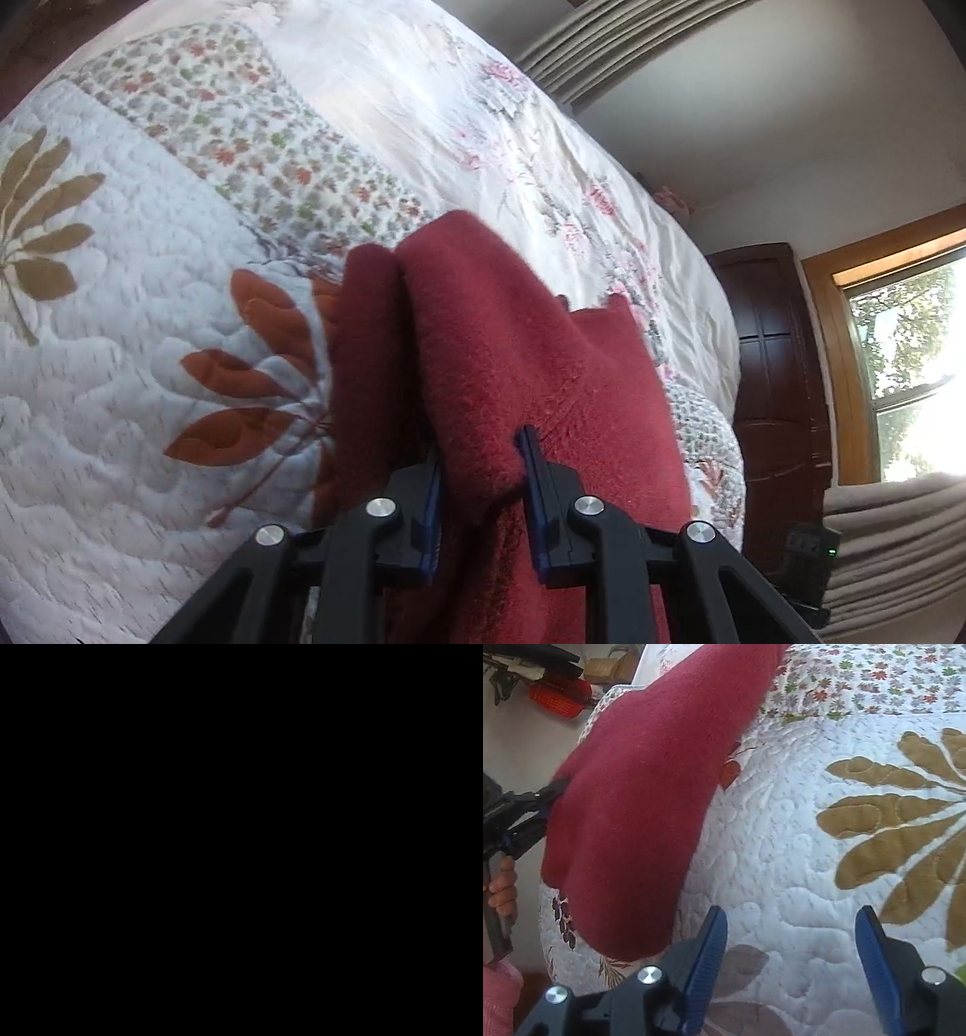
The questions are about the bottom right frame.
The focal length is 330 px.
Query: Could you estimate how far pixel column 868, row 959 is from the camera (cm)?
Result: 9 centimetres.
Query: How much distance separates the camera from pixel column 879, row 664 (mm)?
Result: 249 millimetres.
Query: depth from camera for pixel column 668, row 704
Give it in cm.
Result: 23 centimetres.
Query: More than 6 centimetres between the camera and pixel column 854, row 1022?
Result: Yes.
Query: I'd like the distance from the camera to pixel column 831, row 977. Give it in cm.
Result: 13 centimetres.
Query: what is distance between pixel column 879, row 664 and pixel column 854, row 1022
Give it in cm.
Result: 29 centimetres.
